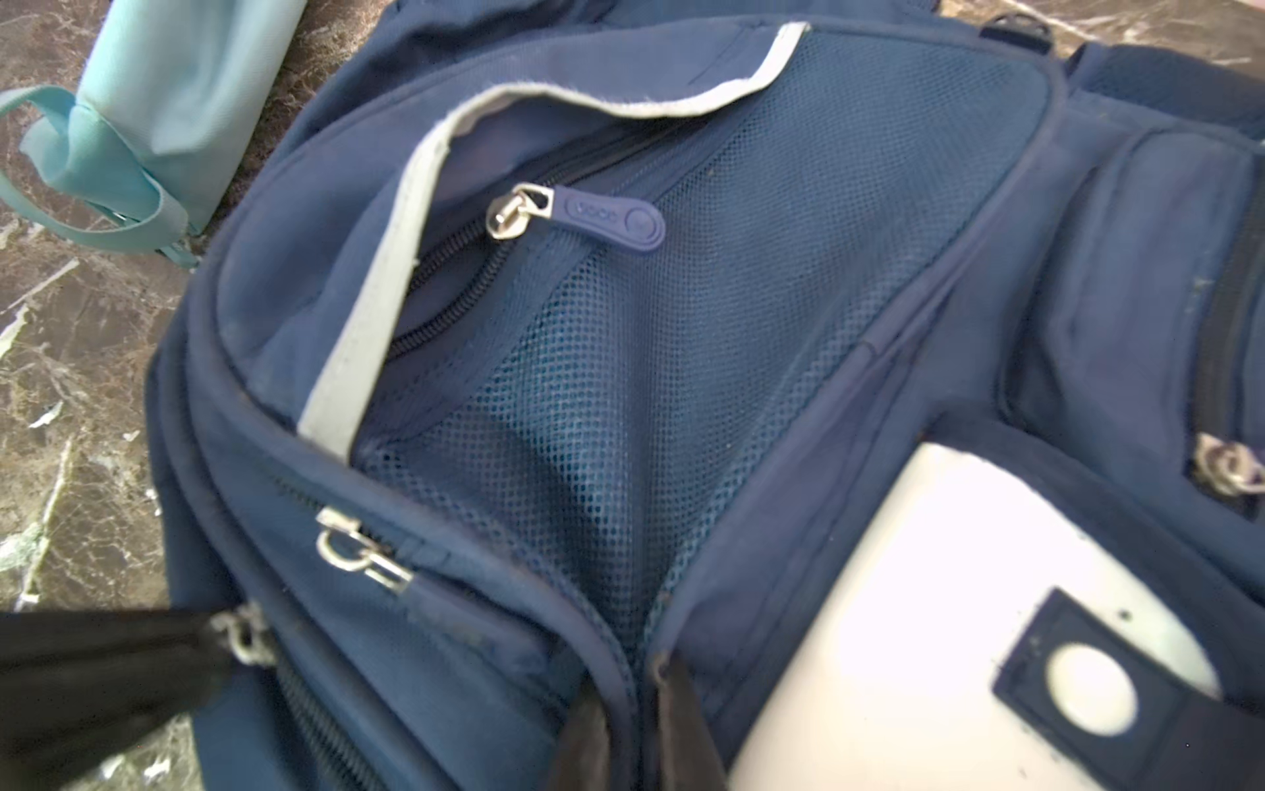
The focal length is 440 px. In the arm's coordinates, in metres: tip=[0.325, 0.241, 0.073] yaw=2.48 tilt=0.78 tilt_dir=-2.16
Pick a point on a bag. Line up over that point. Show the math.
Bag: pixel (613, 281)
Spot straight below the gripper: (622, 650)
Error right in the image: about -0.001 m
Error up in the image: about 0.081 m
Image right, in the arm's axes = (cos(yaw), sin(yaw)) = (cos(2.48), sin(2.48)) = (-0.789, 0.614)
Image up, in the arm's axes = (-sin(yaw), cos(yaw)) = (-0.614, -0.789)
Move = error right * image right + error up * image up = -0.001 * (-0.789, 0.614) + 0.081 * (-0.614, -0.789) = (-0.049, -0.065) m
Goal = tip + move = (0.325, 0.241) + (-0.049, -0.065) = (0.276, 0.176) m
Distance to move = sqrt((-0.049)^2 + (-0.065)^2) = 0.081 m
Already lined up (within 0.02 m)? 0.081 >= 0.02, so no
